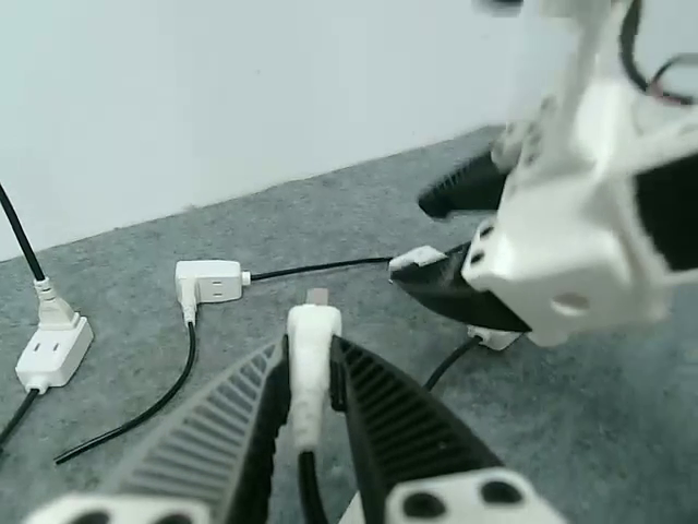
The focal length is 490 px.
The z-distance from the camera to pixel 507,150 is 7.8 inches.
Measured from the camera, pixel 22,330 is 13.9 inches away.
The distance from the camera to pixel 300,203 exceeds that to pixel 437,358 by 7.4 inches.
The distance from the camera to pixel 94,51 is 15.7 inches.
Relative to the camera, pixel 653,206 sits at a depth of 4.8 inches.
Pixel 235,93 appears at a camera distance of 19.1 inches.
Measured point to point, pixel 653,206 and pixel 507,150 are 3.3 inches apart.
